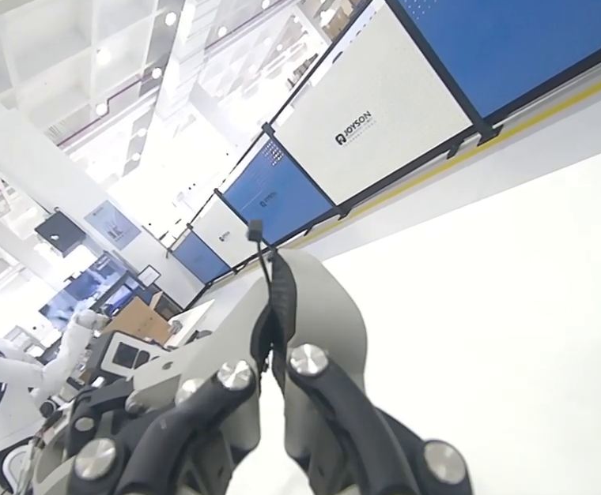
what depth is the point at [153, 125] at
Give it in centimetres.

about 640.8 centimetres

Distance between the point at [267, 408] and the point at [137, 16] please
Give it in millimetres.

about 6292 millimetres

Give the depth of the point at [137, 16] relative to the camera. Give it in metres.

about 5.222 metres

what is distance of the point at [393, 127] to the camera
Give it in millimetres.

about 2586 millimetres

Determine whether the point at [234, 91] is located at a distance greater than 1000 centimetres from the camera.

no

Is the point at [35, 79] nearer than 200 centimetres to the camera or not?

no

